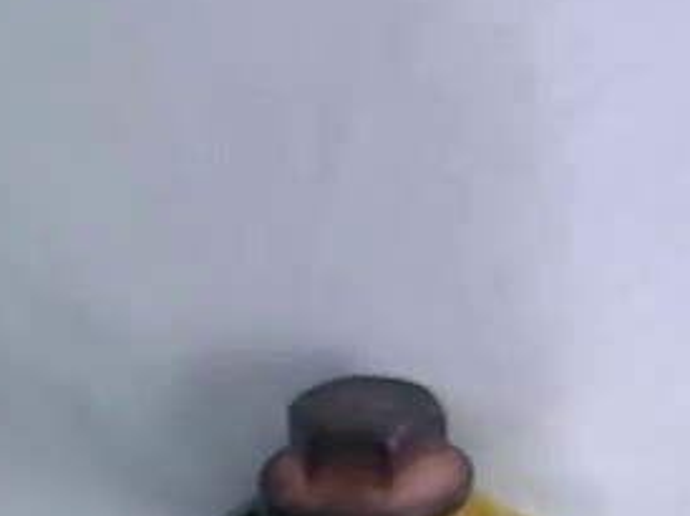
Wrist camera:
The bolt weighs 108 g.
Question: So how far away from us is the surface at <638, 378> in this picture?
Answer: 12.1 cm

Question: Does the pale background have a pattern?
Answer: No, it looks plain

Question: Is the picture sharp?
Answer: No, it's blurry

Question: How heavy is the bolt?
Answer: 108 g

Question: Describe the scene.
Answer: A dark, brownish metal piece that looks like a flanged hex bolt head sits at the bottom of the view. Behind it is a plain pale grey surface with a soft shadow. A bit of something yellow shows at the bottom edge, to the right of the metal piece.

